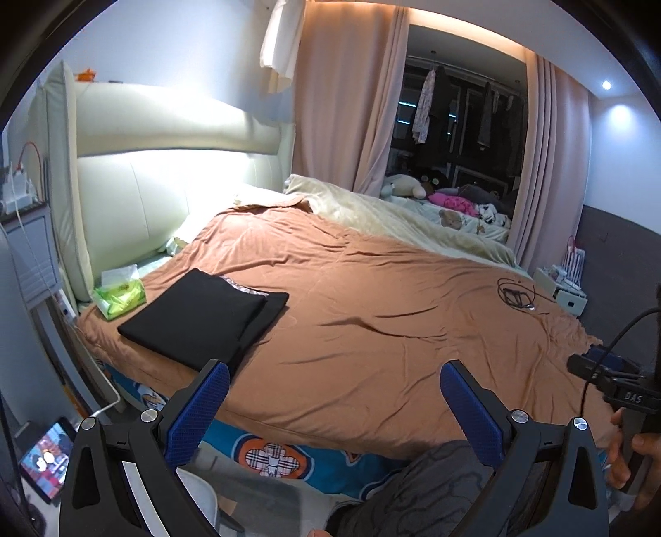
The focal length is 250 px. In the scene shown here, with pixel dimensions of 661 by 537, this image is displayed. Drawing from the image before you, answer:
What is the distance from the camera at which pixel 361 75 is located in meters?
1.35

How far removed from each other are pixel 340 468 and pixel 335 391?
0.16 metres

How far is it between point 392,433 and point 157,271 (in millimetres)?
718

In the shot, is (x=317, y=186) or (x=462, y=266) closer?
(x=462, y=266)

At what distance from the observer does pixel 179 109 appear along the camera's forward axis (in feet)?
2.18

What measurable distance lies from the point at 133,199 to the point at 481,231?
6.980 feet

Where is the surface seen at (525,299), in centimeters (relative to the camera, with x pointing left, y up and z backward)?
(-83.6, -5.8, -85.9)

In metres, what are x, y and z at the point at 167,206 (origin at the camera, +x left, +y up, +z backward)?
(0.570, 0.276, -0.716)

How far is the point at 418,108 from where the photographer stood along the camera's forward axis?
65.88 inches

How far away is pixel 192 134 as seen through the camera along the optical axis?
79.1 centimetres

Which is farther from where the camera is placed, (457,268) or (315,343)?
(457,268)

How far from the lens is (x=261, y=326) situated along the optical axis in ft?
1.58

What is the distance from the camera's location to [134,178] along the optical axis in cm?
55.3

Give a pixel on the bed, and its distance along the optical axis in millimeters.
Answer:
(392,331), 582 millimeters

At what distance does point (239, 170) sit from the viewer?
3.842 ft

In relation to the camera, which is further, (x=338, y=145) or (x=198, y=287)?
(x=338, y=145)

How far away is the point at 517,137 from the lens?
150.8cm

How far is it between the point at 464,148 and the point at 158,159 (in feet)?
8.99
